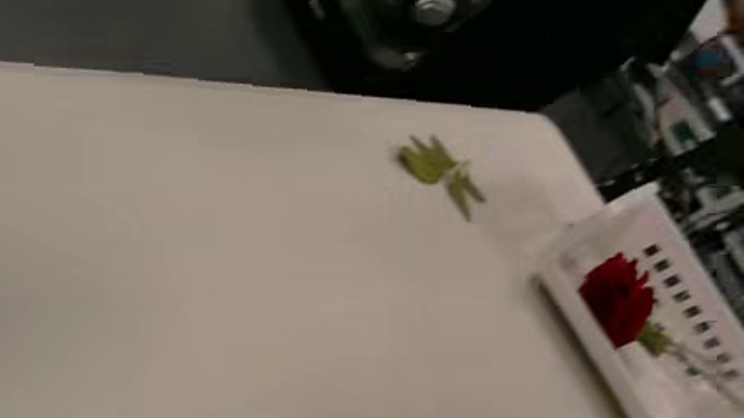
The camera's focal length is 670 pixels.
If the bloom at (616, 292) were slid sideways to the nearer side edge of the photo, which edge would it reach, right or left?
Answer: right
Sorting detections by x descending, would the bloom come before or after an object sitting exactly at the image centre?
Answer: before
